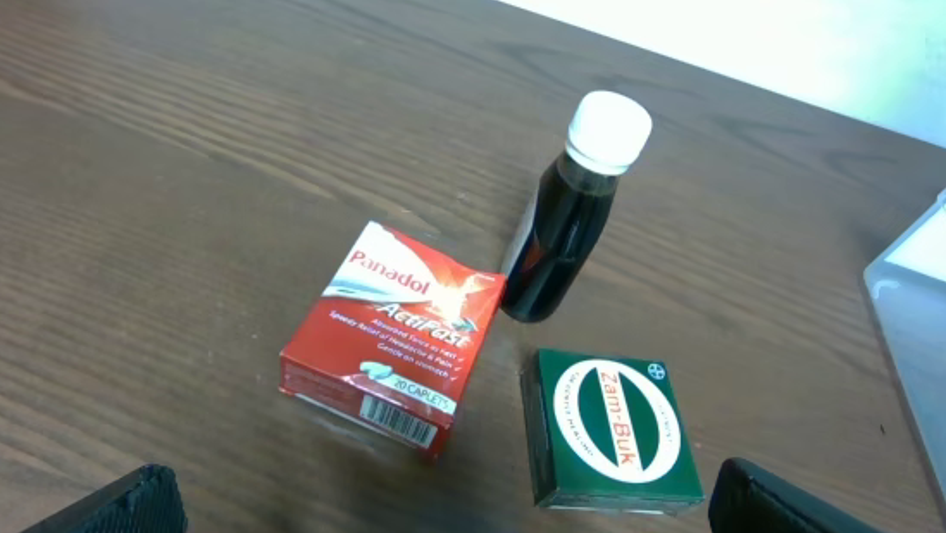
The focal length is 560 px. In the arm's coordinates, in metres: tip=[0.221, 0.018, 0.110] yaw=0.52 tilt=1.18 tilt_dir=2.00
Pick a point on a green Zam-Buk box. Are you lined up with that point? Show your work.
Green Zam-Buk box: at (610, 457)
Going straight down, the gripper lands: below the picture
Error right in the picture ≈ 0.095 m
Error up in the picture ≈ 0.060 m
Picture right, in the arm's axes = (cos(yaw), sin(yaw)) = (cos(0.52), sin(0.52)) = (0.868, 0.497)
Picture up, in the arm's axes = (-sin(yaw), cos(yaw)) = (-0.497, 0.868)
Move = error right * picture right + error up * picture up = 0.095 * (0.868, 0.497) + 0.060 * (-0.497, 0.868) = (0.053, 0.099) m
Goal = tip + move = (0.221, 0.018) + (0.053, 0.099) = (0.274, 0.117) m
Length of the move = sqrt(0.053^2 + 0.099^2) = 0.112 m
Lined up (within 0.02 m)? 0.112 >= 0.02, so no
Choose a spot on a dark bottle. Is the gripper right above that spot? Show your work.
Dark bottle: at (564, 216)
Going straight down, the gripper lands: below the picture
Error right in the picture ≈ 0.070 m
Error up in the picture ≈ 0.147 m
Picture right, in the arm's axes = (cos(yaw), sin(yaw)) = (cos(0.52), sin(0.52)) = (0.868, 0.497)
Picture up, in the arm's axes = (-sin(yaw), cos(yaw)) = (-0.497, 0.868)
Move = error right * picture right + error up * picture up = 0.070 * (0.868, 0.497) + 0.147 * (-0.497, 0.868) = (-0.012, 0.162) m
Goal = tip + move = (0.221, 0.018) + (-0.012, 0.162) = (0.209, 0.180) m
Length of the move = sqrt((-0.012)^2 + 0.162^2) = 0.162 m
Lined up (within 0.02 m)? 0.162 >= 0.02, so no
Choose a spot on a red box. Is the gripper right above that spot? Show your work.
Red box: at (378, 359)
Going straight down, the gripper lands: below the picture
Error right in the picture ≈ 0.000 m
Error up in the picture ≈ 0.089 m
Picture right, in the arm's axes = (cos(yaw), sin(yaw)) = (cos(0.52), sin(0.52)) = (0.868, 0.497)
Picture up, in the arm's axes = (-sin(yaw), cos(yaw)) = (-0.497, 0.868)
Move = error right * picture right + error up * picture up = 0.000 * (0.868, 0.497) + 0.089 * (-0.497, 0.868) = (-0.044, 0.077) m
Goal = tip + move = (0.221, 0.018) + (-0.044, 0.077) = (0.177, 0.095) m
Length of the move = sqrt((-0.044)^2 + 0.077^2) = 0.089 m
Lined up (within 0.02 m)? 0.089 >= 0.02, so no
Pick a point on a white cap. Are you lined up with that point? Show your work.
White cap: at (610, 123)
Going straight down, the gripper lands: below the picture
Error right in the picture ≈ 0.074 m
Error up in the picture ≈ 0.158 m
Picture right, in the arm's axes = (cos(yaw), sin(yaw)) = (cos(0.52), sin(0.52)) = (0.868, 0.497)
Picture up, in the arm's axes = (-sin(yaw), cos(yaw)) = (-0.497, 0.868)
Move = error right * picture right + error up * picture up = 0.074 * (0.868, 0.497) + 0.158 * (-0.497, 0.868) = (-0.014, 0.174) m
Goal = tip + move = (0.221, 0.018) + (-0.014, 0.174) = (0.207, 0.192) m
Length of the move = sqrt((-0.014)^2 + 0.174^2) = 0.175 m
Lined up (within 0.02 m)? 0.175 >= 0.02, so no
